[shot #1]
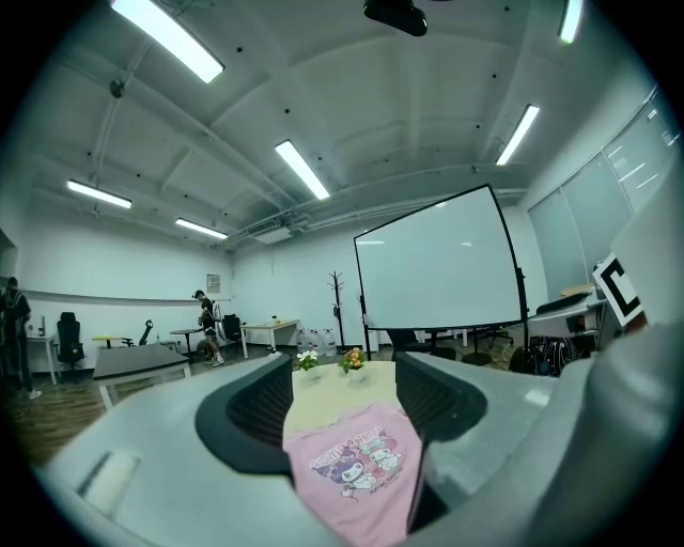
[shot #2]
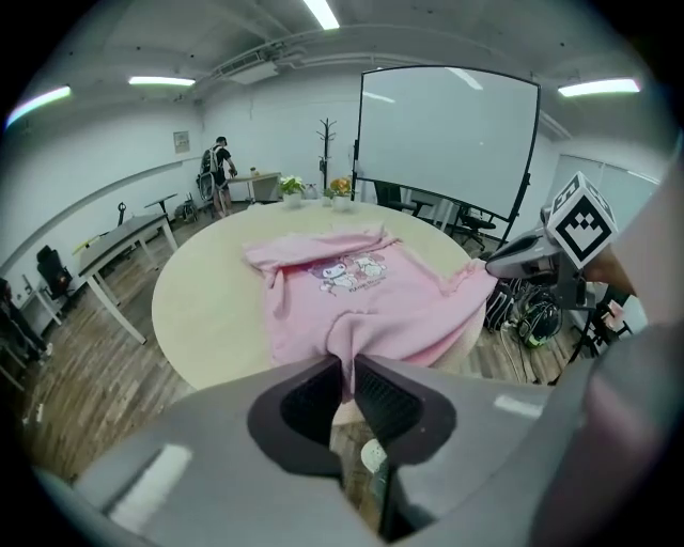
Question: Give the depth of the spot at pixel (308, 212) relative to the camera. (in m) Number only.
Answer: 0.68

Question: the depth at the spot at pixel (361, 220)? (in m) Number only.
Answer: 0.61

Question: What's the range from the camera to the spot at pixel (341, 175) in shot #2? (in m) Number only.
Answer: 2.79

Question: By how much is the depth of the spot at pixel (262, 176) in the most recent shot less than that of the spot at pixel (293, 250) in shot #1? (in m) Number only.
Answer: 1.40

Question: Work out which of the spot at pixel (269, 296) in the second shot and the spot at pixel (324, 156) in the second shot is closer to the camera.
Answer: spot at pixel (269, 296) in the second shot

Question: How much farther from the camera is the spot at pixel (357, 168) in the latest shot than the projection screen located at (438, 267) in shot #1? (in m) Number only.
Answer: 0.16

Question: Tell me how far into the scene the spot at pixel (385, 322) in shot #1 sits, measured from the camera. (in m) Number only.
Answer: 1.31

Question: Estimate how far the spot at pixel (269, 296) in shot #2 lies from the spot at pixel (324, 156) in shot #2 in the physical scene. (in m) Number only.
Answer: 3.28

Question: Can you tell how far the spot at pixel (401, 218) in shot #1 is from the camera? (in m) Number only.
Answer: 1.20

